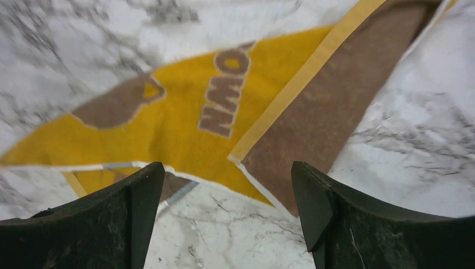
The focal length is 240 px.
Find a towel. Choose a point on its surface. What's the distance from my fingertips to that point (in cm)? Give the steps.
Where the fingertips would meet: pixel (228, 166), depth ≈ 14.9 cm
Towel: pixel (254, 106), depth ≈ 24.4 cm
Forward = object depth − fingertip depth = 24.4 − 14.9 = 9.5 cm
Right of the fingertips ≈ 2.2 cm
Down from the fingertips ≈ -4.8 cm
Straight-line distance = √(forward² + right² + down²) = √(9.5² + 2.2² + (-4.8)²) = 10.9 cm
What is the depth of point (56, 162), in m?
0.299
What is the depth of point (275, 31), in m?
0.245
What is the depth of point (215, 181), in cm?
26.8
